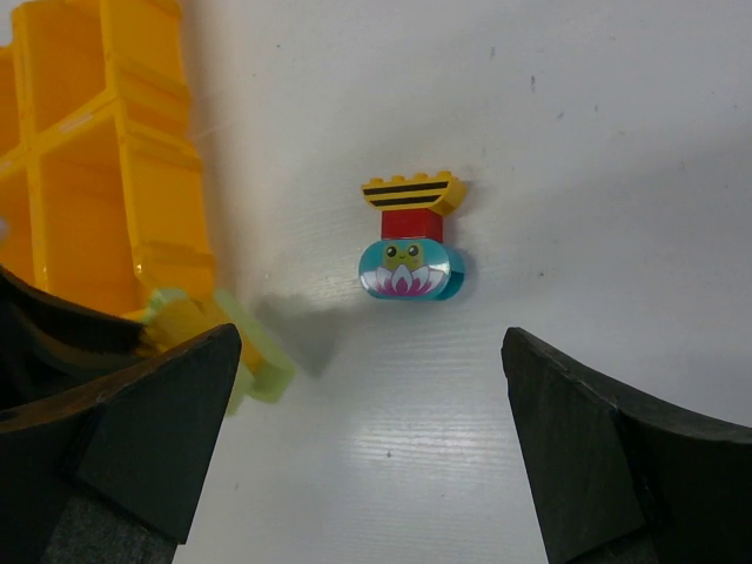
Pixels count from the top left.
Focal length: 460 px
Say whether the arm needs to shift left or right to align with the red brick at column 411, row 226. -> Right for the red brick at column 411, row 226.
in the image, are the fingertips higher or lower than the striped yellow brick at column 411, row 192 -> In the image, the fingertips appear lower than the striped yellow brick at column 411, row 192.
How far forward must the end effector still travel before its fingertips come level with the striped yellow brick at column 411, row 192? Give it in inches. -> 5.8 inches ahead.
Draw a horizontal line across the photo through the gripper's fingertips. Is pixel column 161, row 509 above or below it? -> In the photo, pixel column 161, row 509 is below the gripper's fingertips.
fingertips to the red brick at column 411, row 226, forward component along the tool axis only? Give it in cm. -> 13.1 centimeters forward.
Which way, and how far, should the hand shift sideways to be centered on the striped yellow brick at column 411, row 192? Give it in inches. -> That's 0.8 inches right.
